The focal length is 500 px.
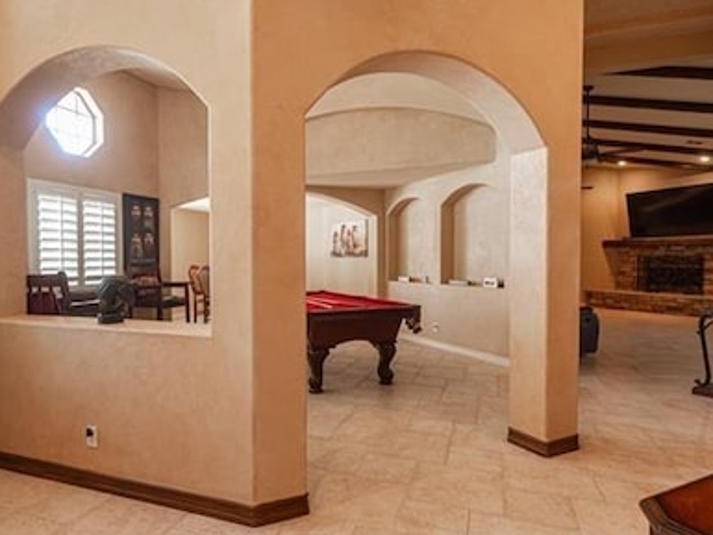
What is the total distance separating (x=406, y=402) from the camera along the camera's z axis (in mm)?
4930

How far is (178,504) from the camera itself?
2.75m

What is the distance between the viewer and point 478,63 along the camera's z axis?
10.7 ft

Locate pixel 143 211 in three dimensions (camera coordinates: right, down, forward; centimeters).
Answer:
(-322, -83, 719)

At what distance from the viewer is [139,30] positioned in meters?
2.79

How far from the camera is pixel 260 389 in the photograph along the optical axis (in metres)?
2.63

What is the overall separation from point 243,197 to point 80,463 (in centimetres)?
200

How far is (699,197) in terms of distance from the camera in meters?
12.1

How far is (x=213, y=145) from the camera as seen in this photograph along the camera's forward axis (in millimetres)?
2633

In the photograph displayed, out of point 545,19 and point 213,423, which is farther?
point 545,19

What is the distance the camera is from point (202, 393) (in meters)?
2.71

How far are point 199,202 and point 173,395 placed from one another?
6.13m

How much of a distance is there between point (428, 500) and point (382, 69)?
2.67m

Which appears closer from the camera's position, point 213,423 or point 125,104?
point 213,423

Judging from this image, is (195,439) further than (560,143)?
No

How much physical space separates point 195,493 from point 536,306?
2575 millimetres

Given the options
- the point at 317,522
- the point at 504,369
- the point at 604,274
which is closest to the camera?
the point at 317,522

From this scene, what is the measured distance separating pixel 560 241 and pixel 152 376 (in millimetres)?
2850

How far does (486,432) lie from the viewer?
4.15 metres

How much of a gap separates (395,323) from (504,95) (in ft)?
8.91

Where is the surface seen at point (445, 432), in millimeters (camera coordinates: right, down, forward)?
(696, 1341, 4129)

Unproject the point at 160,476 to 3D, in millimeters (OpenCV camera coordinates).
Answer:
(-1156, 1222, 2799)

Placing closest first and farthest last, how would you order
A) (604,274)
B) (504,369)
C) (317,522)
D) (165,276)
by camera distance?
(317,522) → (504,369) → (165,276) → (604,274)
